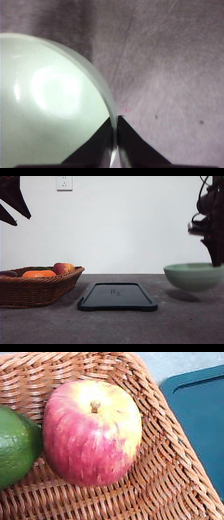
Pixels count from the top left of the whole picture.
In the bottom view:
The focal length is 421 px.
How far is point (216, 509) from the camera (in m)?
0.292
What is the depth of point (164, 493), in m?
0.320
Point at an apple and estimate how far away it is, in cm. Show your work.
Location: (92, 433)
Edge pixels: (92, 379), (92, 485)
Span in the image = 485 - 379 = 106 px
Actual span ≈ 7.6 cm
Depth = focal length × actual span / span in the image = 421 × 7.6 / 106 = 30.2 cm
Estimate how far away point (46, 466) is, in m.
0.335
